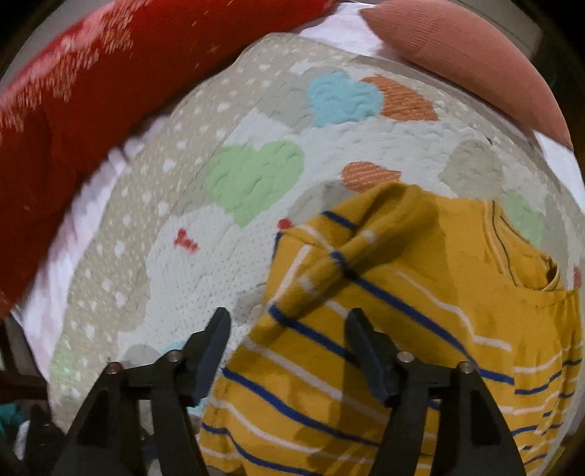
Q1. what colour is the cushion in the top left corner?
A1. dark red

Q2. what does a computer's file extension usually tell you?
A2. the type of file

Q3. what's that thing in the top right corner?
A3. it looks like a pinkish-brown pillow or cushion.

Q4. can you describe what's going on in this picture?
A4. a striped piece of clothing is lying crumpled on a pale bedspread patterned with hearts, with cushions or pillows around the top of the view. the dark fingers of a gripper reach in from the bottom edge, close to the garment.

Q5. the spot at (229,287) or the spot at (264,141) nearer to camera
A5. The spot at (229,287)

